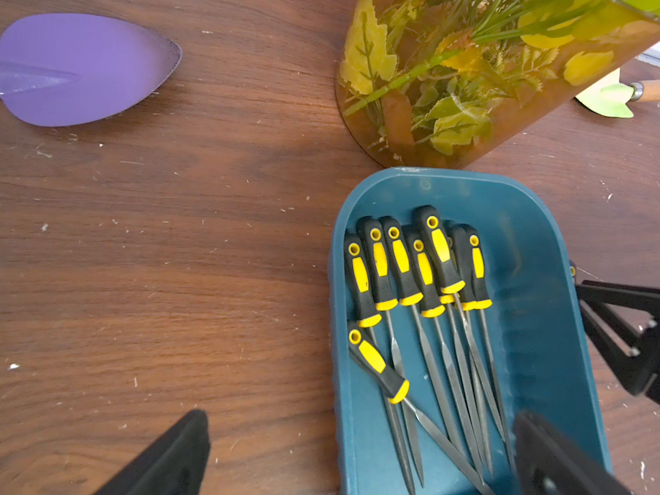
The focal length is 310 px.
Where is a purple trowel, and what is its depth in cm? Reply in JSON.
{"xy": [74, 66], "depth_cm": 20.1}
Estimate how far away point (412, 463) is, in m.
0.22
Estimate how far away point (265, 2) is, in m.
0.27
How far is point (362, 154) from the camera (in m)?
0.27
